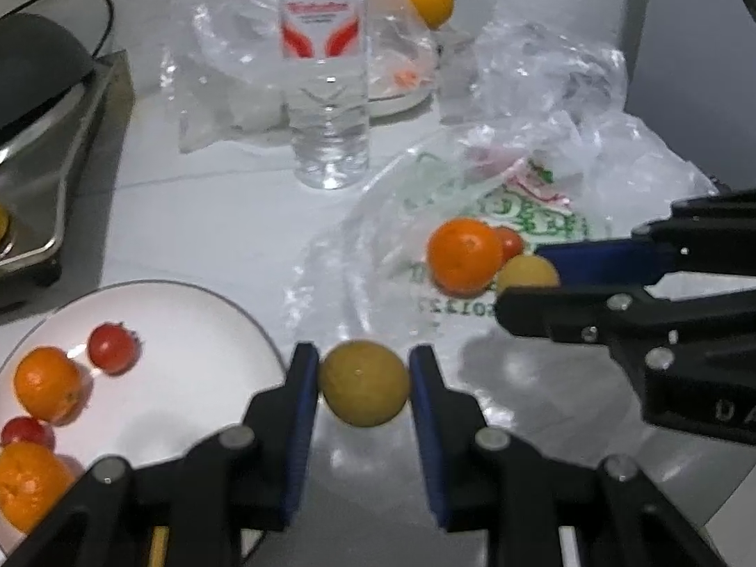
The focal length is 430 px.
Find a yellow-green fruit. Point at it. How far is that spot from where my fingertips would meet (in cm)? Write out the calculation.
Where the fingertips would meet: pixel (360, 362), depth ≈ 13.1 cm
Yellow-green fruit: pixel (364, 384), depth ≈ 10.7 cm
Forward = object depth − fingertip depth = 10.7 − 13.1 = -2.4 cm
Right of the fingertips ≈ 0.1 cm
Down from the fingertips ≈ 0.0 cm
Distance = √(forward² + right² + down²) = √((-2.4)² + 0.1² + 0.0²) = 2.4 cm
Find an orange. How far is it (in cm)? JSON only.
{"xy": [463, 255], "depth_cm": 23.4}
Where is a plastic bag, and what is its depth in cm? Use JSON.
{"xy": [503, 206], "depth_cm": 31.8}
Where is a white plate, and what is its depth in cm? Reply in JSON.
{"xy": [197, 332], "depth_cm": 21.3}
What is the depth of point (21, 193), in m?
0.218
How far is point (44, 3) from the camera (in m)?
0.397
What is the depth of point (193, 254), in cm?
28.6
